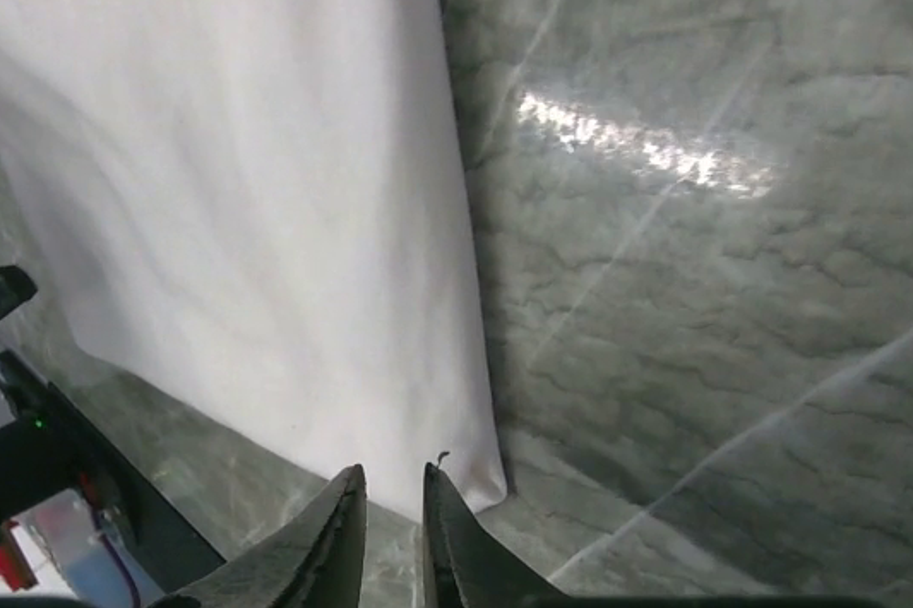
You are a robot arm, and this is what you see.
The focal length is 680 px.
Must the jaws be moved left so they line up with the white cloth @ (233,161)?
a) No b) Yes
b
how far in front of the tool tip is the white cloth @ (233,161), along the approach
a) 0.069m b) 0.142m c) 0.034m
a
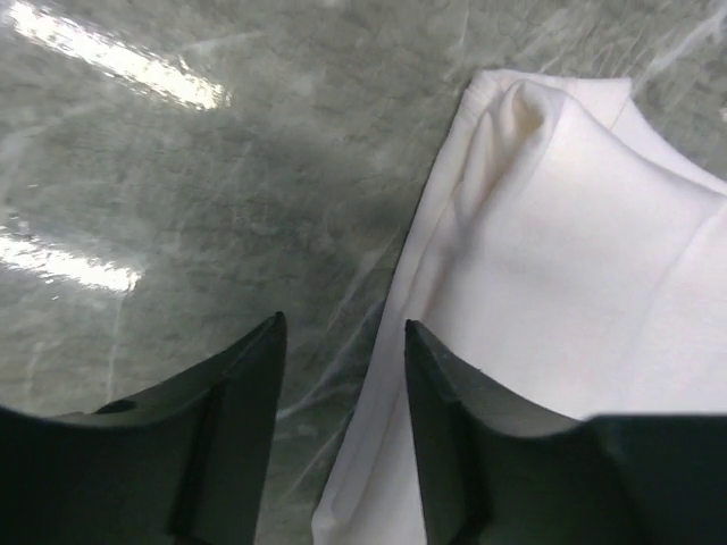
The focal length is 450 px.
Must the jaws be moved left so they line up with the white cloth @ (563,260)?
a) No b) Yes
a
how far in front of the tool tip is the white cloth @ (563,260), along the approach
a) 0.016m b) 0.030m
b
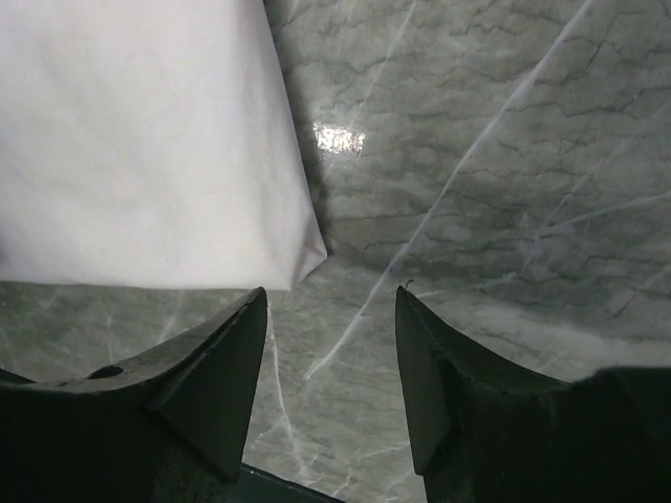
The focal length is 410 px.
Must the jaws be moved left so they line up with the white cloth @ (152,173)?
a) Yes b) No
a
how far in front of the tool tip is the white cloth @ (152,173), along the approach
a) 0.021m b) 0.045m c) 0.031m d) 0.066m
b
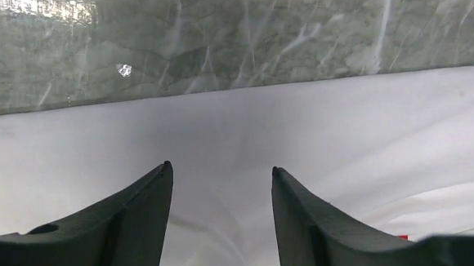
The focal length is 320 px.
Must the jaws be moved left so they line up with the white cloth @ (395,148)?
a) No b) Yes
a
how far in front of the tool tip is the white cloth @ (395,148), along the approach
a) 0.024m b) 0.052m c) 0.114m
b
